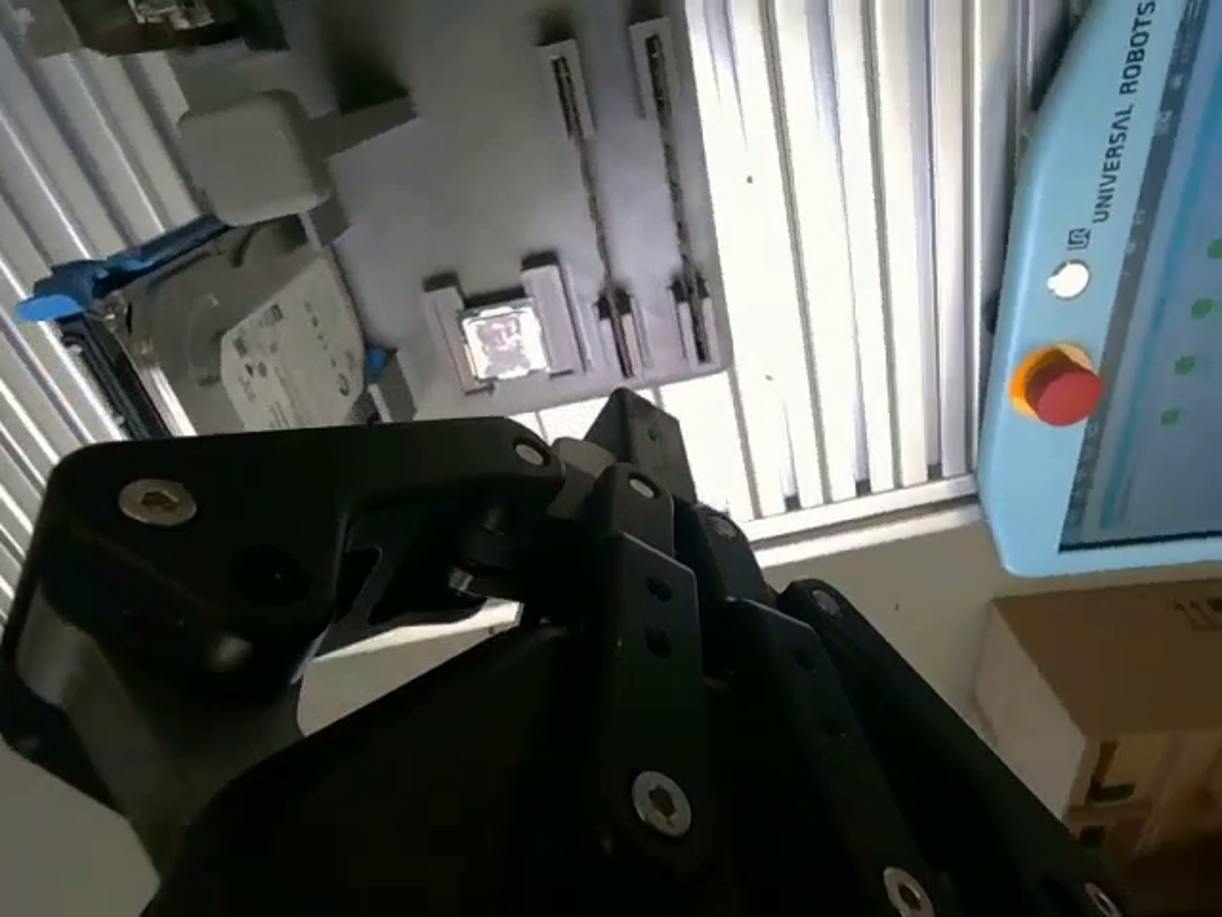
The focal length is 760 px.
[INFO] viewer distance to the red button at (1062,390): 33 cm.
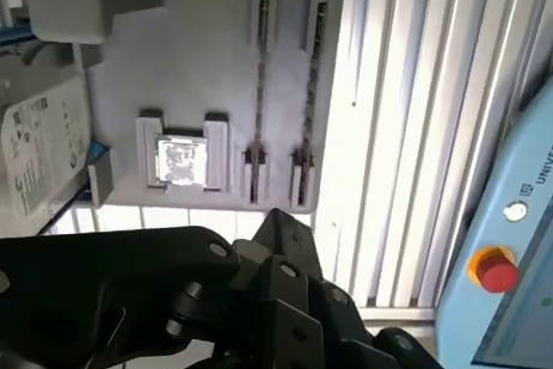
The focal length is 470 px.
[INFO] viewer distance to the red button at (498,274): 36 cm.
